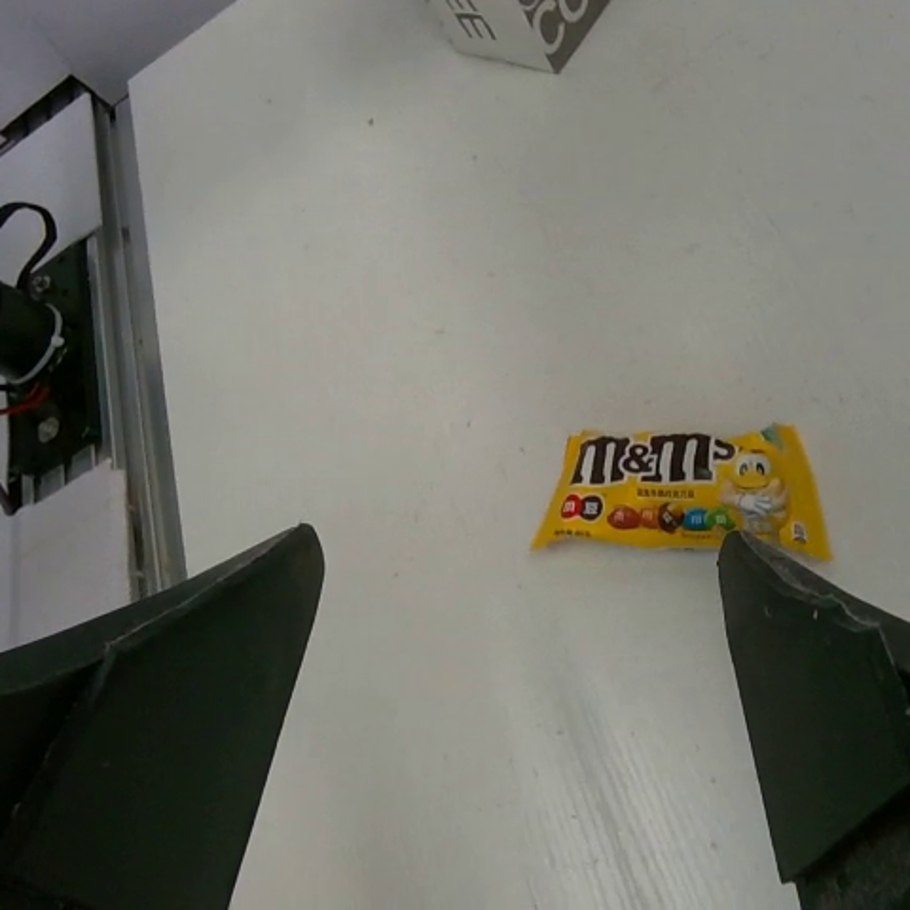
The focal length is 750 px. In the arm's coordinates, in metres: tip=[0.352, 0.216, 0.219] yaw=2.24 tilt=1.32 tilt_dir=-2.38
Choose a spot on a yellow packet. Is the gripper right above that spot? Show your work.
Yellow packet: pixel (639, 488)
Spot straight below the gripper: (691, 680)
Offset right in the picture ≈ -0.012 m
Offset up in the picture ≈ 0.080 m
Picture right, in the arm's axes = (cos(yaw), sin(yaw)) = (cos(2.24), sin(2.24)) = (-0.620, 0.784)
Picture up, in the arm's axes = (-sin(yaw), cos(yaw)) = (-0.784, -0.620)
Move = offset right * picture right + offset up * picture up = -0.012 * (-0.620, 0.784) + 0.080 * (-0.784, -0.620) = (-0.055, -0.059) m
New position = tip + move = (0.352, 0.216) + (-0.055, -0.059) = (0.297, 0.157) m
Distance to move = sqrt((-0.055)^2 + (-0.059)^2) = 0.081 m
Lined up (within 0.02 m)? 0.081 >= 0.02, so no
